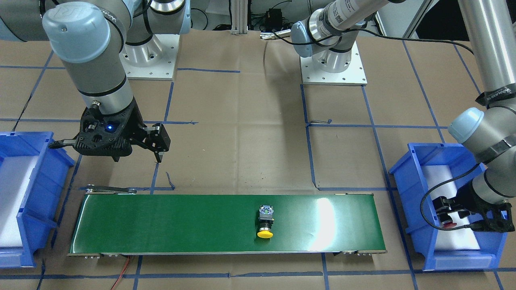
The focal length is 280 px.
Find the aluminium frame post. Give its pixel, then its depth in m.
(239, 8), 1.089 m
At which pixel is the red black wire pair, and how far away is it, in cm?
(129, 258), 73.6 cm
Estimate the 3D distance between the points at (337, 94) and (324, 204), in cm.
46.9
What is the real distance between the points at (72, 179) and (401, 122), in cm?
109.7
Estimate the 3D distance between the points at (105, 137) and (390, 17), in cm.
286.5
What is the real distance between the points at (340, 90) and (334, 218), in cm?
53.4
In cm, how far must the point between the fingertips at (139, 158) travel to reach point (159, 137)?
10.8
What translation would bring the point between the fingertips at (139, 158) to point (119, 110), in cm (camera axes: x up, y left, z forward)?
8.4, -3.2, -15.1
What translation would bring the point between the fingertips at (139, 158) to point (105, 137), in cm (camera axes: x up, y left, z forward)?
3.9, -2.0, -17.1
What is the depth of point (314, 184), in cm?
87.2
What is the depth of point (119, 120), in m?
0.463
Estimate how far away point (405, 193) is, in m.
0.840
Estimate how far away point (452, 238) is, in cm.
78.1
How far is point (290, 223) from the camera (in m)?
0.743
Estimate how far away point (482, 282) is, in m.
0.759
